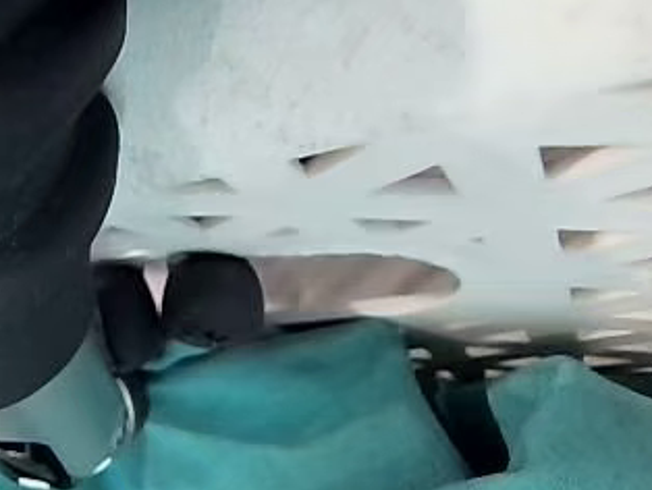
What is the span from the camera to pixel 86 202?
0.06 m

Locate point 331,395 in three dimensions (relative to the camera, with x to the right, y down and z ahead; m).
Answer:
(0.001, 0.029, 0.122)

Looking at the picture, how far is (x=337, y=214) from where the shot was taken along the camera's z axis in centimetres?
8.5

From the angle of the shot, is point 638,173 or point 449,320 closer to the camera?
point 638,173

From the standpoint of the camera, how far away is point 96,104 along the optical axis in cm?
6.2

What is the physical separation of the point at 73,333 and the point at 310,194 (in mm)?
34

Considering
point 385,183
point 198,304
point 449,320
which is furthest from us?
point 449,320

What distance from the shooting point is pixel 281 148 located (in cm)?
7.3

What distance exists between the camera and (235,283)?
0.341 feet

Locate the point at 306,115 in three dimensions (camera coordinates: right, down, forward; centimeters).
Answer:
(-0.2, -1.4, 7.0)

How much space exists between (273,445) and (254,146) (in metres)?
0.07

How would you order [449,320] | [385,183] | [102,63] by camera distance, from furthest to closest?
[449,320], [385,183], [102,63]

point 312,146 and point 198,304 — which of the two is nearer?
point 312,146

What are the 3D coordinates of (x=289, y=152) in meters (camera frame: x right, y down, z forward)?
(-0.004, -0.011, 0.073)

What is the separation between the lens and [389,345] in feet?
0.43

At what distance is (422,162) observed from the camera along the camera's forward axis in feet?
0.25

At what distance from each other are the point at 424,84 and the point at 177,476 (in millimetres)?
82

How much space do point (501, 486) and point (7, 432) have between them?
0.240 ft

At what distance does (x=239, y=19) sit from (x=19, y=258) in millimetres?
32

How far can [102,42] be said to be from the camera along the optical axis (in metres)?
0.05

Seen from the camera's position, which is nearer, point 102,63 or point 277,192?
point 102,63

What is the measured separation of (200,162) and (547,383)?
0.08 meters

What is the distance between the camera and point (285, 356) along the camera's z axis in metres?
0.12
